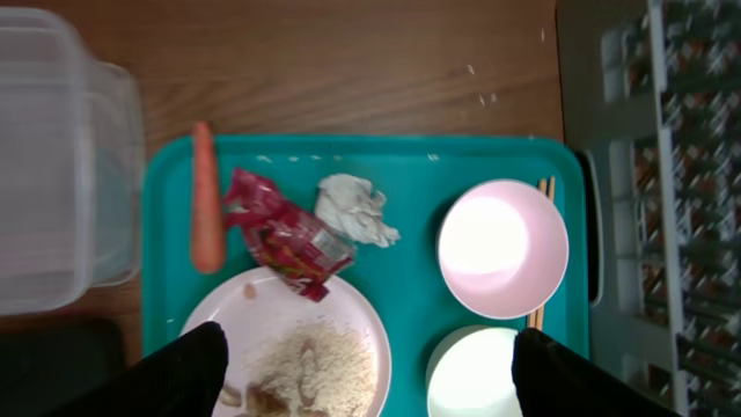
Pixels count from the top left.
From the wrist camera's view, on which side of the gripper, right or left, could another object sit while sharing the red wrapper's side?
left

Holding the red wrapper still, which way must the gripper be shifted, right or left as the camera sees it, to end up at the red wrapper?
left

